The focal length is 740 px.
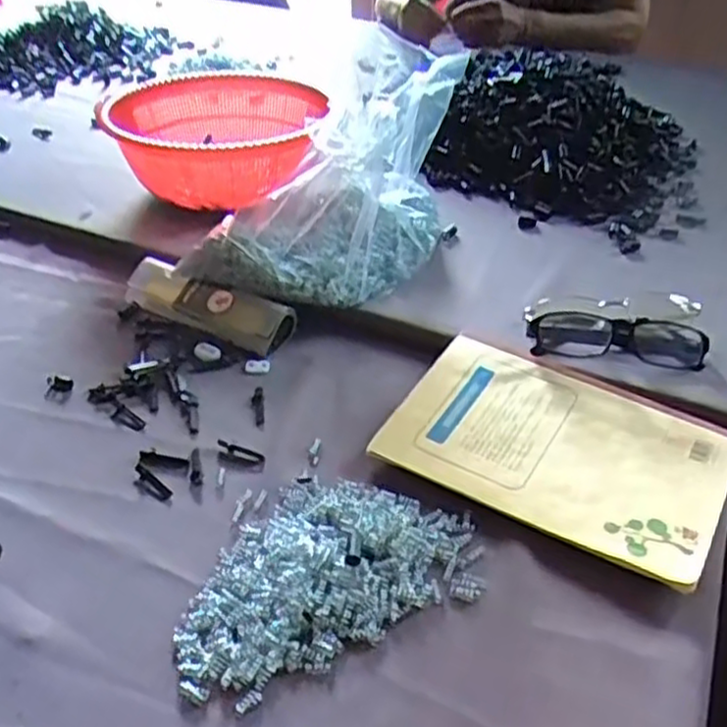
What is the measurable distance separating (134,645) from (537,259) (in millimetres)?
504

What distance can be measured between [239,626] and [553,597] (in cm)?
17.3

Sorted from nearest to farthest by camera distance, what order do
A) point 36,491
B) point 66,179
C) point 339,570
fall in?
point 339,570 < point 36,491 < point 66,179

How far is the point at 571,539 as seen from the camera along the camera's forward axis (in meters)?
0.43

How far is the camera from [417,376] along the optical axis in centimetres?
57.9

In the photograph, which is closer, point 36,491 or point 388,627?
point 388,627

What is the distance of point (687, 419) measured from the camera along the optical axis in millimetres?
514

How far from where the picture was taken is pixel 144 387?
0.56 metres

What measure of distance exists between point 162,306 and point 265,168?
26.2 centimetres

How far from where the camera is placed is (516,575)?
1.391 ft

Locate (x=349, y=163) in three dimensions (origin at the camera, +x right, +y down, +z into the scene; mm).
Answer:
(-11, -165, 613)

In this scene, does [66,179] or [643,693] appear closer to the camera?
[643,693]

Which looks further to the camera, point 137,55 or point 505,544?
point 137,55

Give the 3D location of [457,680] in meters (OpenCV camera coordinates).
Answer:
(0.047, 0.158, 0.372)

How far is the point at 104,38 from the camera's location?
1274mm

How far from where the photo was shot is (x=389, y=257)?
652mm

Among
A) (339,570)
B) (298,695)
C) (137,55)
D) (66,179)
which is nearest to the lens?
(298,695)

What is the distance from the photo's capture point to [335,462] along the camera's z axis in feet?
1.64

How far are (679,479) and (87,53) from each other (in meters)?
1.16

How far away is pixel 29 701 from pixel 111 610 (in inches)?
2.28

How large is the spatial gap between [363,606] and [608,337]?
0.28 metres

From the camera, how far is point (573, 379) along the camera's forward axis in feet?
1.77

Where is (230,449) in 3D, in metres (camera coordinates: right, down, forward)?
(-0.091, 0.059, 0.507)
